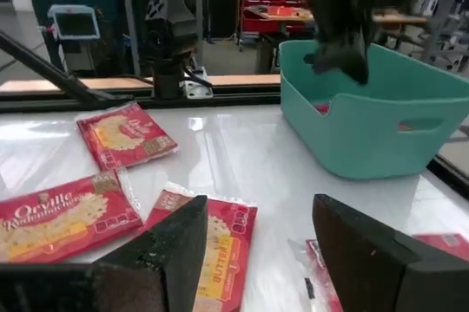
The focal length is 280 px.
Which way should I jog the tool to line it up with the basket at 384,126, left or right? Right
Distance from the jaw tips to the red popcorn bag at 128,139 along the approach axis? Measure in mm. 288 millimeters
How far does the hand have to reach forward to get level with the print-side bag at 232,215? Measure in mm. 156 millimeters
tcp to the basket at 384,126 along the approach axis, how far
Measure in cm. 20.1 centimeters
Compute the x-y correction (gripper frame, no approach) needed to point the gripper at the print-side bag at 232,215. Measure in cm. Left 1.1 centimeters / down 10.3 centimeters
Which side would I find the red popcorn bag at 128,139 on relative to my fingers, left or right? Left
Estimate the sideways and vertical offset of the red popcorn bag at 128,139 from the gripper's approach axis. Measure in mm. Left 160 millimeters / down 62 millimeters
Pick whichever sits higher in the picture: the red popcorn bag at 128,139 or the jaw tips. The red popcorn bag at 128,139
